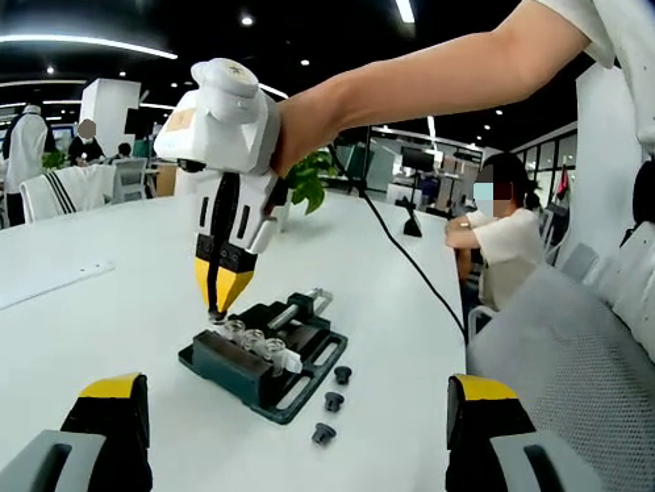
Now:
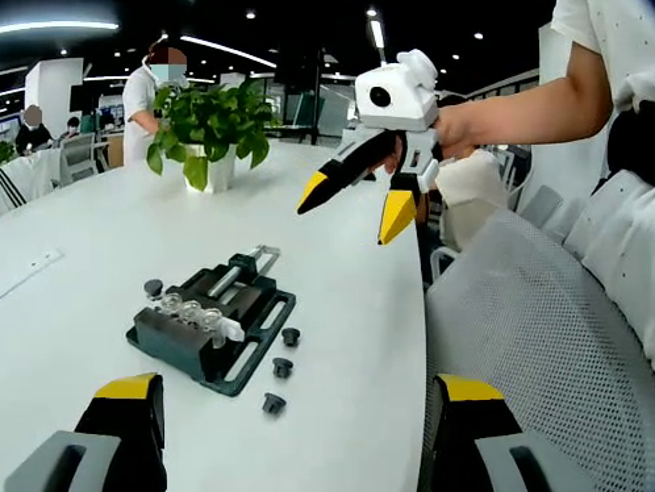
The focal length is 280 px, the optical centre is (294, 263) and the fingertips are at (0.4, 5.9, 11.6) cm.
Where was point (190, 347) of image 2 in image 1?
[249, 373]
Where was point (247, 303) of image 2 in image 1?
[304, 339]
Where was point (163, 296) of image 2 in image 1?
[226, 322]
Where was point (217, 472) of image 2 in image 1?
out of view
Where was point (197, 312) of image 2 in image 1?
[260, 341]
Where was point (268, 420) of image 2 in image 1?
[316, 450]
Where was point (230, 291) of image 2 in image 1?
[287, 327]
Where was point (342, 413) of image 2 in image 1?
[386, 449]
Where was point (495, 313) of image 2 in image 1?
[531, 363]
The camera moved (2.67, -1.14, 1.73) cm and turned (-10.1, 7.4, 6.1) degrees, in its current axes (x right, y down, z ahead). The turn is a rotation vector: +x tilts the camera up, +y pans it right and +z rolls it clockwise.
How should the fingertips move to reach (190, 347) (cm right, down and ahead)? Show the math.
Match in image 1: (249, 373)
Lens distortion: too large to triangulate
Estimated depth ≈ 20.6 cm
Right of the camera ≈ -8.4 cm
Down from the camera ≈ 6.8 cm
Offset = (right, down, depth) - fingertips = (-8.4, 6.8, 20.6) - (0.4, 5.9, 11.6) = (-8.8, 0.9, 9.0) cm
Between the fingers? no
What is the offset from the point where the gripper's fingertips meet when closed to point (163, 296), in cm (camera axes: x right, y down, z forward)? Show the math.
Match in image 1: (226, 322)
Lens distortion: too large to triangulate
Estimated depth ≈ 23.7 cm
Right of the camera ≈ -12.1 cm
Down from the camera ≈ 3.0 cm
Offset = (right, down, depth) - fingertips = (-12.1, 3.0, 23.7) - (0.4, 5.9, 11.6) = (-12.5, -2.9, 12.1) cm
Between the fingers? no
